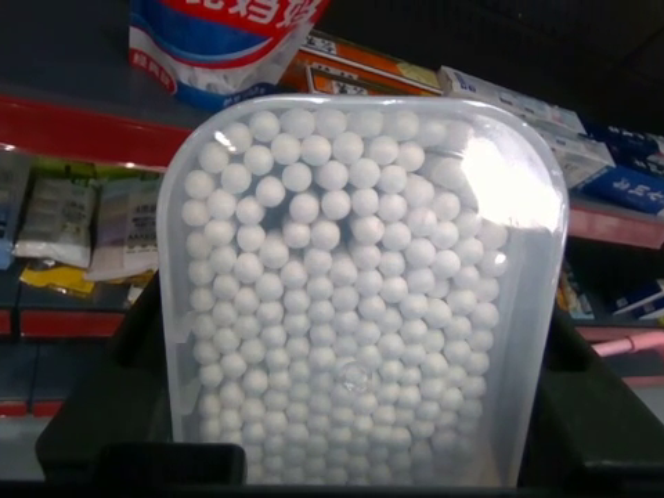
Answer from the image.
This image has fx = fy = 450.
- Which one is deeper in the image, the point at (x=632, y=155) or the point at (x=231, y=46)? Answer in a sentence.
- Of the two, the point at (x=231, y=46) and the point at (x=632, y=155), the farther is the point at (x=632, y=155).
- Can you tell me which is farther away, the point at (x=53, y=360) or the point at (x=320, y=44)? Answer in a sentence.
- In terms of distance to the camera, between the point at (x=53, y=360) and the point at (x=320, y=44) the larger belongs to the point at (x=53, y=360).
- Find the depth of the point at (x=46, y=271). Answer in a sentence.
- The distance between the lens and the point at (x=46, y=271) is 0.645 meters.
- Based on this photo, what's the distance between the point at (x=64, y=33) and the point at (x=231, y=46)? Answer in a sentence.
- The 3D distance between the point at (x=64, y=33) and the point at (x=231, y=46) comes to 0.145 meters.
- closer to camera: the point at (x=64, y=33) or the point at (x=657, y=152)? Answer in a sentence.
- Between the point at (x=64, y=33) and the point at (x=657, y=152), the one more in the foreground is the point at (x=64, y=33).
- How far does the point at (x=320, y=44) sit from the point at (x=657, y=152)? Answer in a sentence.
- distance from the point at (x=657, y=152) to the point at (x=320, y=44) is roughly 0.527 meters
